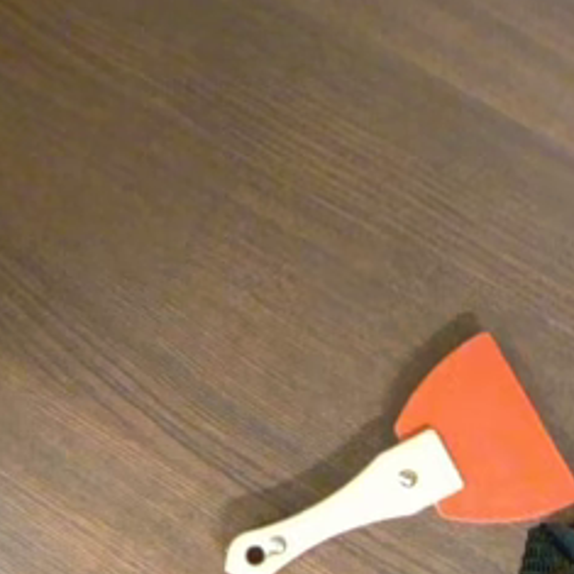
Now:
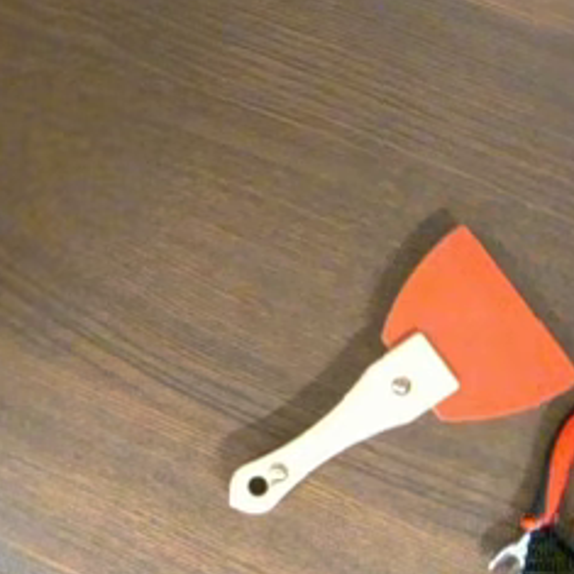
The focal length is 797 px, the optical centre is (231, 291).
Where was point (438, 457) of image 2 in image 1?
[434, 554]
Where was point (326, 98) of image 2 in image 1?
[372, 192]
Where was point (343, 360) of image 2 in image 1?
[354, 444]
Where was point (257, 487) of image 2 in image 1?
[254, 556]
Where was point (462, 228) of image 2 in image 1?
[485, 334]
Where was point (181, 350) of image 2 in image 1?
[200, 411]
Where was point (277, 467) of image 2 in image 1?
[276, 540]
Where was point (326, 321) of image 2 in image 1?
[343, 404]
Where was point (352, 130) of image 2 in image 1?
[393, 226]
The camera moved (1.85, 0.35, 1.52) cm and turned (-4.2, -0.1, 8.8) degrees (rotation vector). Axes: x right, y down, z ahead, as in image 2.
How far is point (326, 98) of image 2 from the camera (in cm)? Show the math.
In image 1: (372, 192)
Lens distortion: small
Corrected for the turn = (372, 192) rotated by (4.2, 0.1, -8.8) degrees = (354, 111)
Shift in x = 354 − 326 = 28 px
Pixels from centre = 354 − 231 = 123 px
Depth = (focal length × move right − pixels from centre × move ahead) ÷ shift = (797 × 1.85 − 123 × 1.52) ÷ 28 = (1474.45 − 186.96) ÷ 28 = 1287.49 ÷ 28 = 46.0 cm
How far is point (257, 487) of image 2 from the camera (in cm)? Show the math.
In image 1: (254, 556)
Lens distortion: small
Corrected for the turn = (254, 556) rotated by (4.2, 0.1, -8.8) degrees = (290, 486)
Shift in x = 290 − 257 = 33 px
Pixels from centre = 290 − 231 = 59 px
Depth = (focal length × move right − pixels from centre × move ahead) ÷ shift = (797 × 1.85 − 59 × 1.52) ÷ 33 = (1474.45 − 89.68) ÷ 33 = 1384.77 ÷ 33 = 42.0 cm
